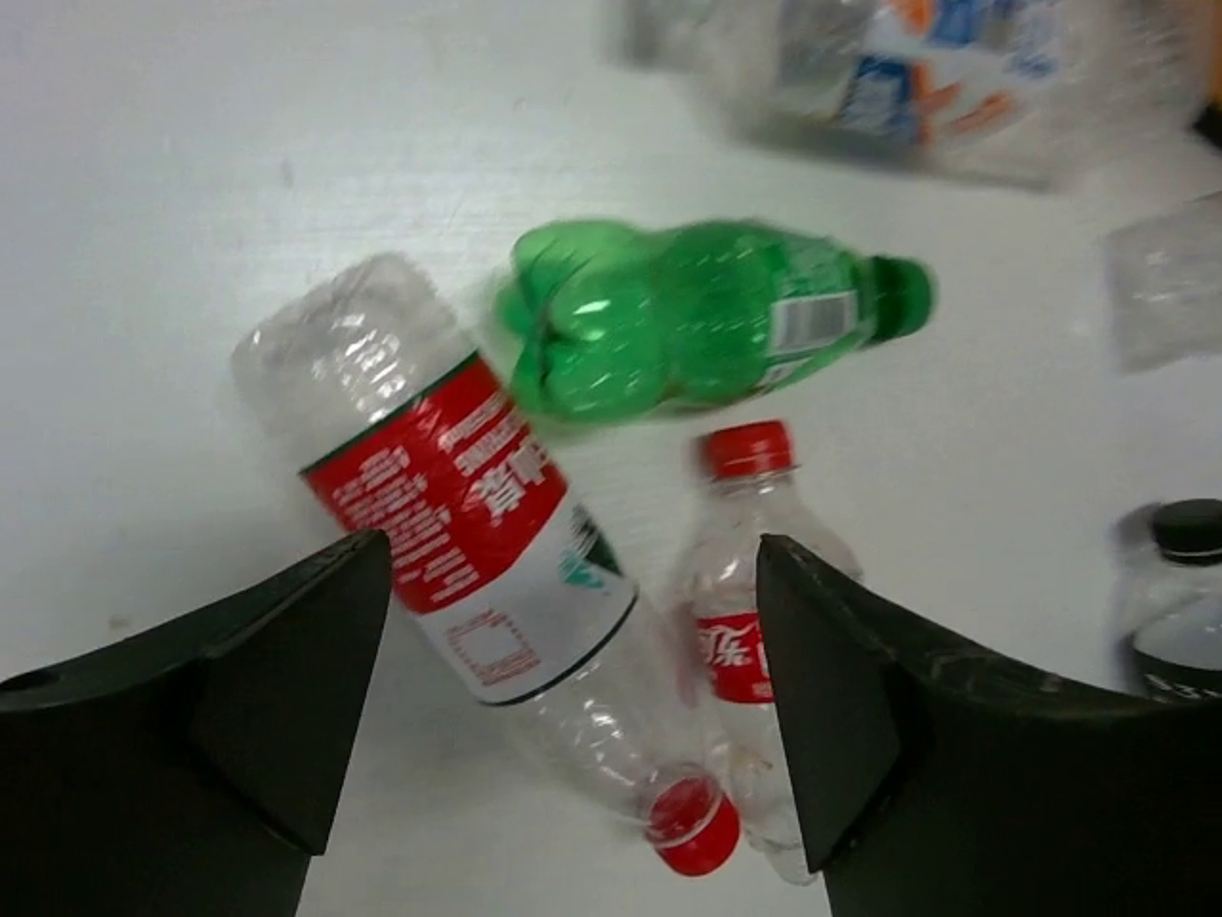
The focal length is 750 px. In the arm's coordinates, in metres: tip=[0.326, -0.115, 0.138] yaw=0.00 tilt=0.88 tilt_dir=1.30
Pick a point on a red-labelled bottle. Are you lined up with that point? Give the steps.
Red-labelled bottle: pixel (470, 554)
Going straight down, the gripper lands at: (511, 516)
Offset right in the image ≈ -0.011 m
Offset up in the image ≈ -0.010 m
Image right, in the arm's axes = (cos(yaw), sin(yaw)) = (cos(0.00), sin(0.00)) = (1.000, 0.000)
Image up, in the arm's axes = (-sin(yaw), cos(yaw)) = (0.000, 1.000)
Move = offset right × image right + offset up × image up = -0.011 × (1.000, 0.000) + (-0.010) × (0.000, 1.000) = (-0.011, -0.010) m
Target = tip + move = (0.326, -0.115) + (-0.011, -0.010) = (0.315, -0.125) m
Length of the move = √((-0.011)² + (-0.010)²) = 0.015 m
Lined up (within 0.02 m)? 0.015 < 0.02, so yes
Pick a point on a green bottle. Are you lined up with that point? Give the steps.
Green bottle: pixel (688, 314)
Going straight down, the gripper lands at: (511, 516)
Offset right in the image ≈ 0.050 m
Offset up in the image ≈ 0.057 m
Image right, in the arm's axes = (cos(yaw), sin(yaw)) = (cos(0.00), sin(0.00)) = (1.000, 0.000)
Image up, in the arm's axes = (-sin(yaw), cos(yaw)) = (0.000, 1.000)
Move = offset right × image right + offset up × image up = 0.050 × (1.000, 0.000) + 0.057 × (0.000, 1.000) = (0.050, 0.057) m
Target = tip + move = (0.326, -0.115) + (0.050, 0.057) = (0.376, -0.058) m
Length of the move = √(0.050² + 0.057²) = 0.076 m
Lined up (within 0.02 m)? 0.076 ≥ 0.02, so no
